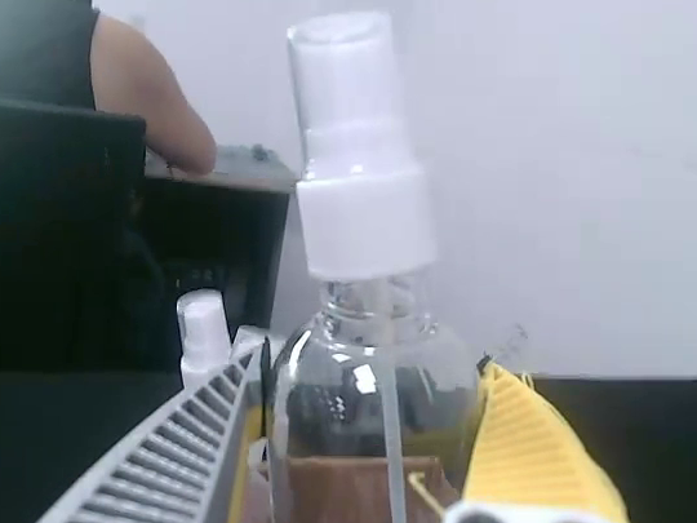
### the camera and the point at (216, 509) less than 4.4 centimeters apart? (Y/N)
N

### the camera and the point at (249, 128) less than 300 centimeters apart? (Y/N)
Y

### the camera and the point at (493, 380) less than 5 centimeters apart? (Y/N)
N

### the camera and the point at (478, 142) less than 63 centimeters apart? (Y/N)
N

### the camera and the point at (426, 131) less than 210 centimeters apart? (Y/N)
Y

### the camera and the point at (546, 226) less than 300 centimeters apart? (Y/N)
Y

